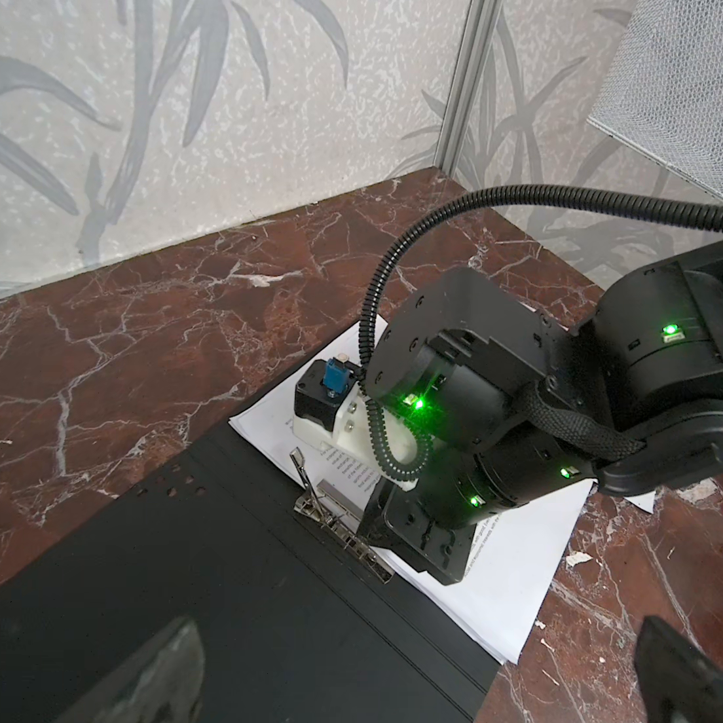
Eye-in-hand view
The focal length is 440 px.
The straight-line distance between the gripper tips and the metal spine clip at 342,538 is 28.7 cm.
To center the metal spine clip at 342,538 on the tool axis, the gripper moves 5.9 cm to the left and 17.9 cm down.
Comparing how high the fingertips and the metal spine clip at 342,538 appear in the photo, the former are lower.
